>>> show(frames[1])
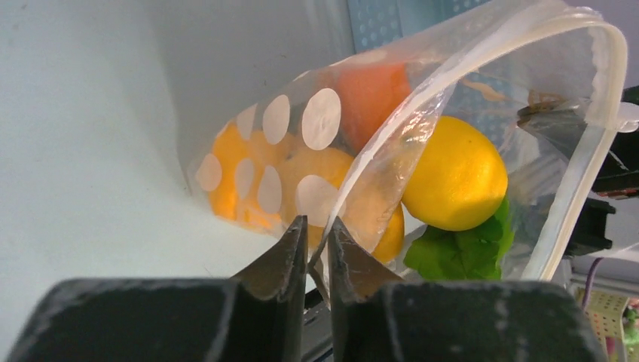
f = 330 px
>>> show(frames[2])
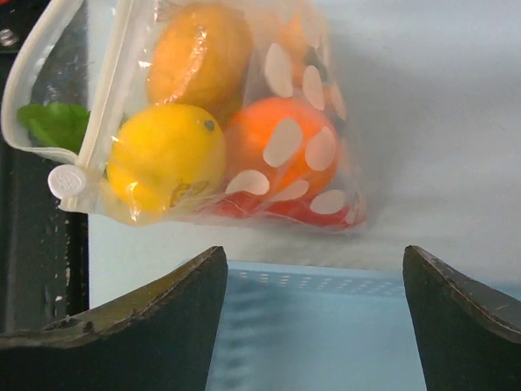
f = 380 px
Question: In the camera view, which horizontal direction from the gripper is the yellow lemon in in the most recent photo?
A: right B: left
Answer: B

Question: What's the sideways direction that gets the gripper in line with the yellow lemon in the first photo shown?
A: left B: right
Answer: B

